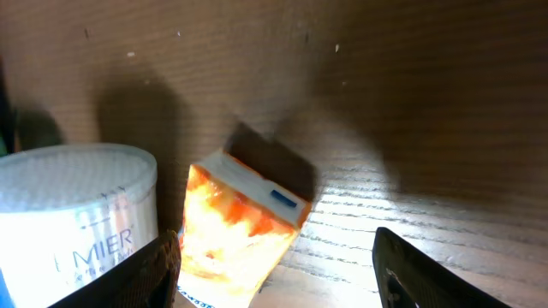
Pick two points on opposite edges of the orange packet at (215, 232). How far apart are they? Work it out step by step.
Actual size ≈ 4.3 cm
Opposite edges: (183, 213), (273, 266)
Apparent size = √((273 - 183)² + (266 - 213)²) = 104 px
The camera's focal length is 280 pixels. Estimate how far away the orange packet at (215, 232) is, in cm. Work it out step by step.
Depth = focal length × actual size / apparent size = 280 × 4.3 / 104 = 11.6 cm
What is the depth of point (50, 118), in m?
0.200
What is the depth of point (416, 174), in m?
0.105
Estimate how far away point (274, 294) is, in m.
0.149
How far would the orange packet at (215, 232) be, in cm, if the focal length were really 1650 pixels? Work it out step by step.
Depth = focal length × actual size / apparent size = 1650 × 4.3 / 104 = 68.2 cm
